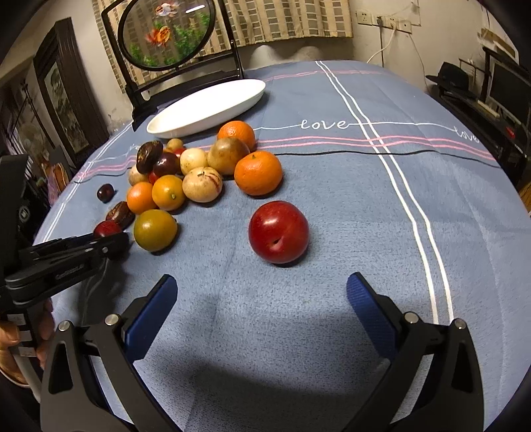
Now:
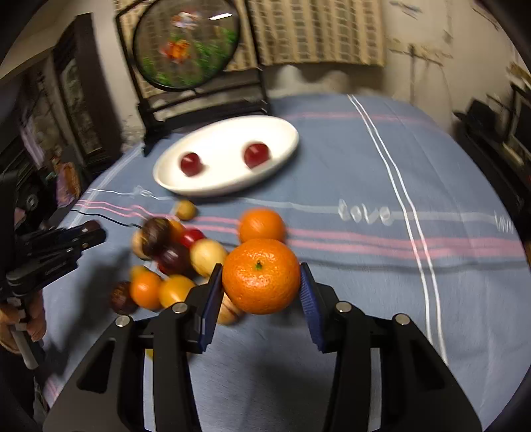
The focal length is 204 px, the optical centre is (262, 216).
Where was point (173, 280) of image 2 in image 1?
[165, 178]
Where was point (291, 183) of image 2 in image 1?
[261, 117]
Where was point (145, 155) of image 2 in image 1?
[134, 130]
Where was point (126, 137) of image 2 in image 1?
[112, 130]
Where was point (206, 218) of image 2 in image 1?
[192, 149]
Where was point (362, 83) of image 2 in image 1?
[334, 56]
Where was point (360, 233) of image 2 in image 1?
[320, 136]
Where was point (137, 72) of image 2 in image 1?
[125, 58]
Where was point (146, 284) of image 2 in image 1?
[139, 190]
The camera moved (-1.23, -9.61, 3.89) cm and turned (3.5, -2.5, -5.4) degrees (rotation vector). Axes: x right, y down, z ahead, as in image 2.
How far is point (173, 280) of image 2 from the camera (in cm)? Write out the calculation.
In image 1: (165, 178)
Lens distortion: too large to triangulate
Depth by eye: about 16.3 cm
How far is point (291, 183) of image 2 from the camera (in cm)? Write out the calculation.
In image 1: (261, 117)
Lens distortion: too large to triangulate
Depth by eye: about 27.0 cm
